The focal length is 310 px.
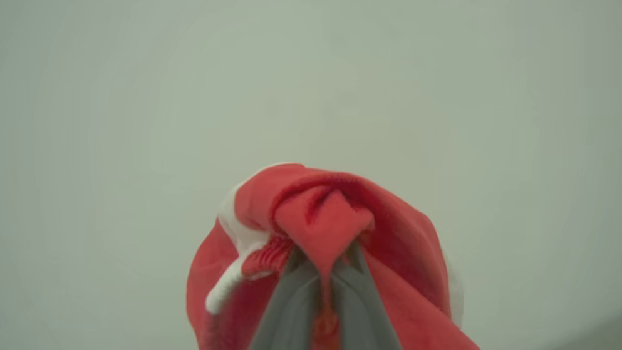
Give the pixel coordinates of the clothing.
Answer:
(401, 249)

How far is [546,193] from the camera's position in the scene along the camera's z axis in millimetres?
453

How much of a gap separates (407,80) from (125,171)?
0.373 meters

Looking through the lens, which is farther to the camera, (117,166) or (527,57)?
(527,57)

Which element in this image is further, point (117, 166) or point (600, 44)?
point (600, 44)

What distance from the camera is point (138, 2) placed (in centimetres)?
37.7

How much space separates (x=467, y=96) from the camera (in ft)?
1.432

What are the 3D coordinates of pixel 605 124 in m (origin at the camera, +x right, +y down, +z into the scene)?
(0.483, -0.088, 0.462)

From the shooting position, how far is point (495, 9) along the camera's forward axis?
17.28 inches

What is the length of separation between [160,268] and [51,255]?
119 mm

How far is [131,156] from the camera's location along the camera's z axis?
1.250ft

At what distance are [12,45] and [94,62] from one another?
0.082m

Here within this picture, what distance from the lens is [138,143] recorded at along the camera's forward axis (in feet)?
1.254

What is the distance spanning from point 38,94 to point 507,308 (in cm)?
70.2

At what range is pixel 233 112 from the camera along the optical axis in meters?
0.398

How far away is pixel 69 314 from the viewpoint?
14.53 inches

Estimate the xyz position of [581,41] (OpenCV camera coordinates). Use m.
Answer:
(0.419, -0.211, 0.453)
